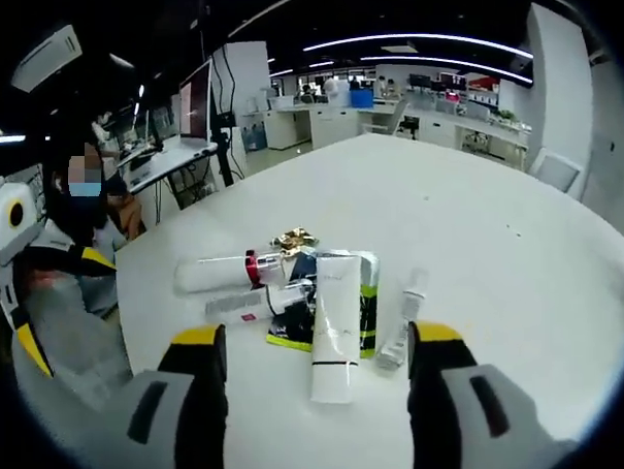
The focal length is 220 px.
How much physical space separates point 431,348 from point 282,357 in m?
0.18

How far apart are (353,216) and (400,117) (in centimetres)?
178.0

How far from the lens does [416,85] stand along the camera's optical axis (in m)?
3.68

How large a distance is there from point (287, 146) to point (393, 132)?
2349 mm

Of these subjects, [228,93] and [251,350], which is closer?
[251,350]

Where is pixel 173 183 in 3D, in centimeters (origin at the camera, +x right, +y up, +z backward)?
(-107.0, 38.7, -139.6)

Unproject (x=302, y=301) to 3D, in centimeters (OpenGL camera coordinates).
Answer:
(-1.1, -7.6, -23.9)

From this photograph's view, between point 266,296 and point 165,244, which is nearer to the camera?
point 266,296

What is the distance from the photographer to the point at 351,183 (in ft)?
1.70

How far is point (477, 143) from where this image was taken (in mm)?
3053

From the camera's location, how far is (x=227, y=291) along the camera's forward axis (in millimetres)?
280

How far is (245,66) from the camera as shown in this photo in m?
3.25

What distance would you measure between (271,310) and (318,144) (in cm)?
294.0

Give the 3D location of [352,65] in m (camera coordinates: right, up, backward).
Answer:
(1.026, 4.385, -4.310)

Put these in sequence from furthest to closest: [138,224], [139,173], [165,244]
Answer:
[138,224] > [139,173] > [165,244]

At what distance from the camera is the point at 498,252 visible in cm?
26.7

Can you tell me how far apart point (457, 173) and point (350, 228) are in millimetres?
453

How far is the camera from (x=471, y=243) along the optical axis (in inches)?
11.65

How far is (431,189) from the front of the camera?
18.15 inches

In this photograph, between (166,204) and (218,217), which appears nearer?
(218,217)

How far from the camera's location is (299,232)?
1.220ft

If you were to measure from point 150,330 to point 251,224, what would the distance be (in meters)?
0.27

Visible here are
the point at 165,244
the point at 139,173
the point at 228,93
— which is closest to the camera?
the point at 165,244
